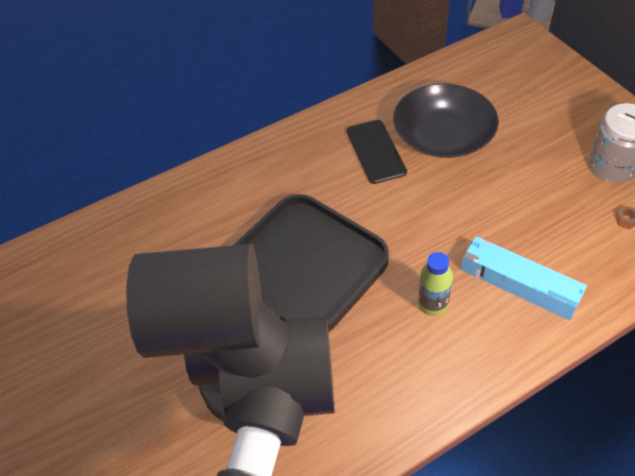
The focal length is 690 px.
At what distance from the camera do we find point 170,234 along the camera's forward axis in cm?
115.2

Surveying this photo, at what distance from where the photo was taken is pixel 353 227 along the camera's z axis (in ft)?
3.663

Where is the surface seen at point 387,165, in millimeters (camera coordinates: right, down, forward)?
(123, -126, 1201)

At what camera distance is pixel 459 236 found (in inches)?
43.64

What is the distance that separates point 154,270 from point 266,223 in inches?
20.06

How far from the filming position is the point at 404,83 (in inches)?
52.70

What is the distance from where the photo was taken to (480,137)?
4.003 ft

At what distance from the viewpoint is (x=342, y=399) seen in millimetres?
956

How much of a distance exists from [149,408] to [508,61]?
930mm

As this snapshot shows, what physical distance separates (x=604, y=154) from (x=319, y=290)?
517 mm

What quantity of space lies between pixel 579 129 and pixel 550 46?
0.238m

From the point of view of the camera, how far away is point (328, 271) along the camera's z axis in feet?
3.550

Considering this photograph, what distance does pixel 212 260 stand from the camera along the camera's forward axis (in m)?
0.644

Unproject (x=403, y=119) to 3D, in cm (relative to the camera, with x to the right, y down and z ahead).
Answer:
(15.5, -21.5, 124.9)

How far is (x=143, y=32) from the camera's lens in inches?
104.08

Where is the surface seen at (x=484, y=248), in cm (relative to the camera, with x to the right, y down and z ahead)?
(25.4, 1.7, 104.4)
